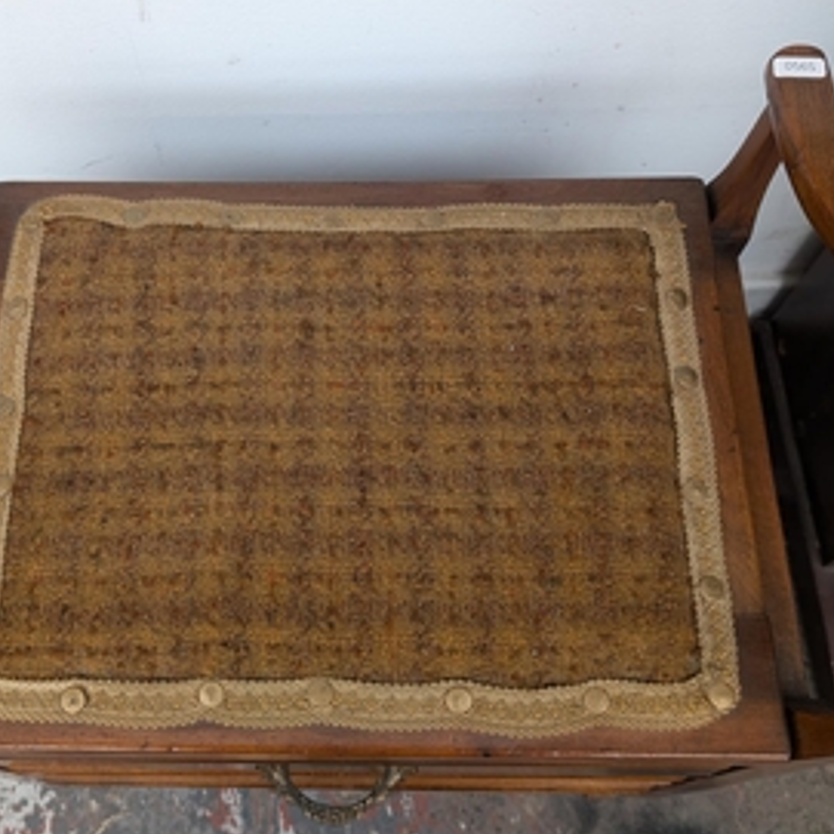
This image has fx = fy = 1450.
**What distance is the brass drawer handle at (333, 807) from the camera at?
Options: 918 millimeters | 1698 millimeters | 3142 millimeters**
918 millimeters

**What depth would a depth sensor at the camera report for the upholstered seat cushion?
Options: 1342 millimeters | 581 millimeters | 2038 millimeters | 883 millimeters**
883 millimeters

**Need depth of pixel (100, 260) from the camera.
Options: 950 millimeters | 1867 millimeters**
950 millimeters

